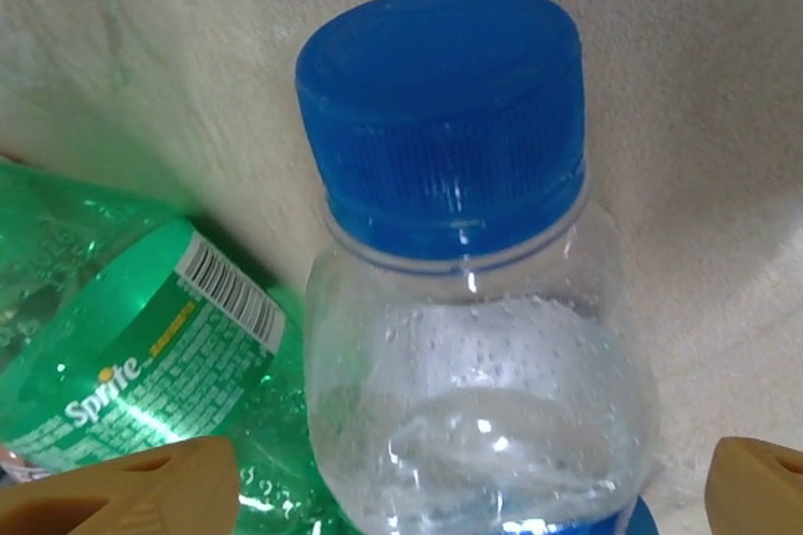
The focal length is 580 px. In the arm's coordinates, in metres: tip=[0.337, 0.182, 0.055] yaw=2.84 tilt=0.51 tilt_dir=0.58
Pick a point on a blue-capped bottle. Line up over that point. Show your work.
Blue-capped bottle: pixel (423, 128)
Where the gripper would land: (472, 463)
Offset right in the picture ≈ -0.006 m
Offset up in the picture ≈ 0.061 m
Picture right, in the arm's axes = (cos(yaw), sin(yaw)) = (cos(2.84), sin(2.84)) = (-0.955, 0.297)
Picture up, in the arm's axes = (-sin(yaw), cos(yaw)) = (-0.297, -0.955)
Move = offset right × picture right + offset up × picture up = -0.006 × (-0.955, 0.297) + 0.061 × (-0.297, -0.955) = (-0.012, -0.060) m
Target = tip + move = (0.337, 0.182) + (-0.012, -0.060) = (0.325, 0.122) m
Length of the move = √((-0.012)² + (-0.060)²) = 0.061 m
Lined up before moving (within 0.02 m)? 0.061 ≥ 0.02, so no
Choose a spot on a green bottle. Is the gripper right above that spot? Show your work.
Green bottle: pixel (142, 342)
Where the gripper would land: (472, 463)
Offset right in the picture ≈ -0.072 m
Offset up in the picture ≈ -0.006 m (measured parallel to the ground, though from here the point appears above the landing spot)
Picture right, in the arm's axes = (cos(yaw), sin(yaw)) = (cos(2.84), sin(2.84)) = (-0.955, 0.297)
Picture up, in the arm's axes = (-sin(yaw), cos(yaw)) = (-0.297, -0.955)
Move = offset right × picture right + offset up × picture up = -0.072 × (-0.955, 0.297) + (-0.006) × (-0.297, -0.955) = (0.071, -0.016) m
Target = tip + move = (0.337, 0.182) + (0.071, -0.016) = (0.408, 0.166) m
Length of the move = √(0.071² + (-0.016)²) = 0.073 m
Lined up (within 0.02 m)? 0.073 ≥ 0.02, so no
